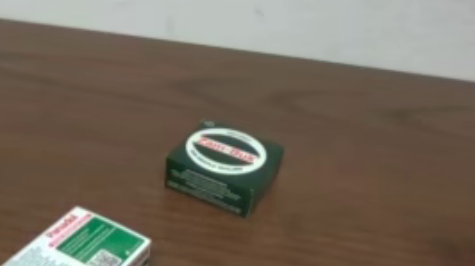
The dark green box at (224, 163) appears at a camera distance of 389 mm.
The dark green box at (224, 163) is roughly 70 mm across.
